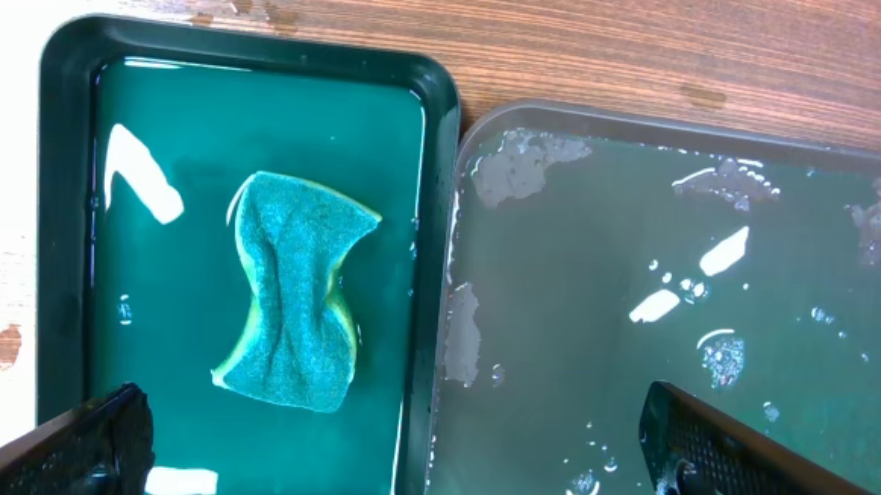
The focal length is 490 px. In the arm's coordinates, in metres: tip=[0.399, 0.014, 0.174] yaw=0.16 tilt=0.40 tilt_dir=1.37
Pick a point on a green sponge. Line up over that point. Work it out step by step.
Green sponge: pixel (293, 318)
Spot straight below the gripper: (345, 269)
Gap right in the image ≈ -0.028 m
Gap up in the image ≈ -0.020 m
Image right, in the arm's axes = (cos(yaw), sin(yaw)) = (cos(0.16), sin(0.16)) = (0.987, 0.159)
Image up, in the arm's axes = (-sin(yaw), cos(yaw)) = (-0.159, 0.987)
Move = gap right × image right + gap up × image up = -0.028 × (0.987, 0.159) + (-0.020) × (-0.159, 0.987) = (-0.024, -0.024) m
Goal = tip + move = (0.399, 0.014) + (-0.024, -0.024) = (0.375, -0.010) m
Length of the move = √((-0.024)² + (-0.024)²) = 0.034 m
Lined up to begin with (within 0.02 m)? 0.034 ≥ 0.02, so no
